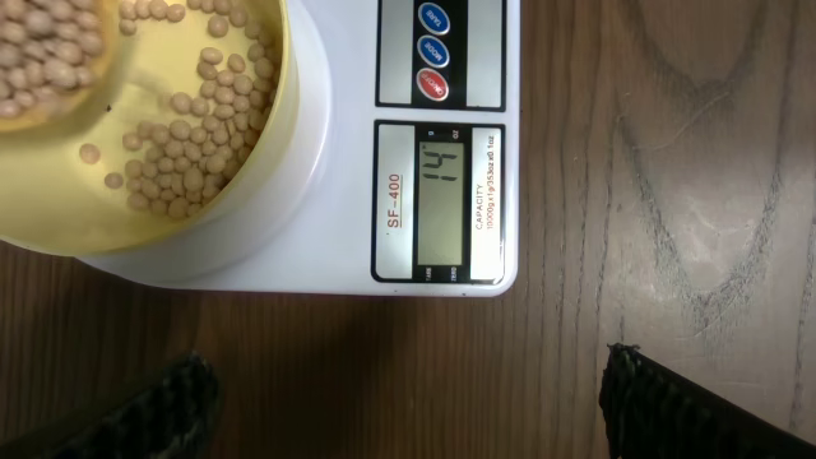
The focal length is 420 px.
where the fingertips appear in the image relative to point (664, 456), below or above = Above.
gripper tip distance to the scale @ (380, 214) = 3.5 inches.
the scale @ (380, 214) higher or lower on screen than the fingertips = Higher.
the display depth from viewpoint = 6.8 inches.
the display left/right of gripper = Right.
